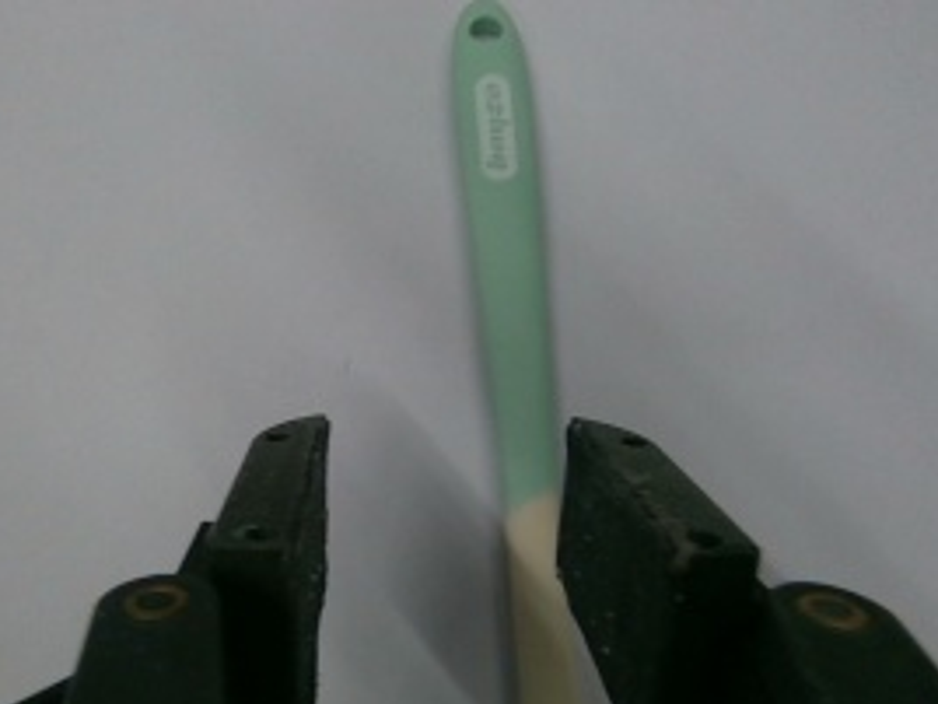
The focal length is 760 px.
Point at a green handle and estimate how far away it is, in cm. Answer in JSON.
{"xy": [491, 82], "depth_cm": 15.9}
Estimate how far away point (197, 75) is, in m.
0.166
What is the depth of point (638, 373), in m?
0.145
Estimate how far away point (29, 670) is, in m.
0.139
